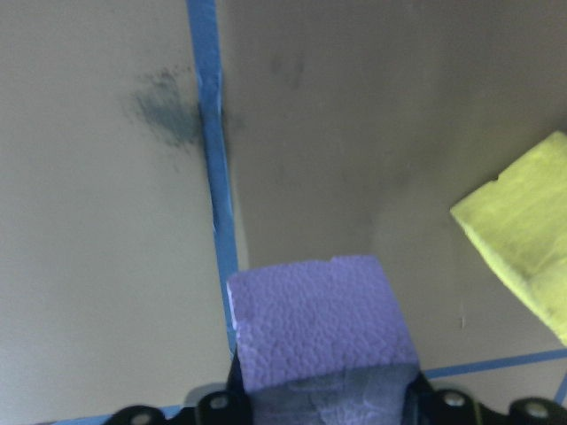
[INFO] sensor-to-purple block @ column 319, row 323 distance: 13.0 cm
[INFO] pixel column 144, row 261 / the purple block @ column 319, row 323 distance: 10.6 cm
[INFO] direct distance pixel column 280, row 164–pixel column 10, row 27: 11.2 cm
